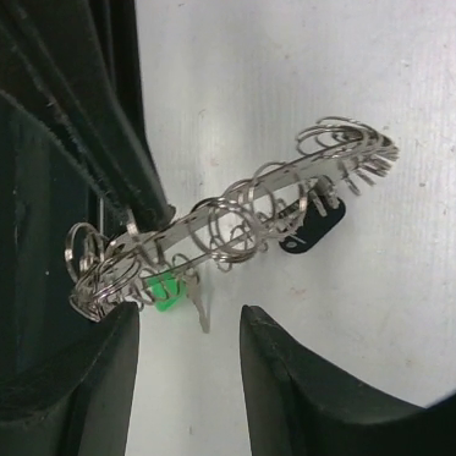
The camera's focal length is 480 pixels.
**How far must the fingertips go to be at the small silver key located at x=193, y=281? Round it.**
Looks like 17 cm.

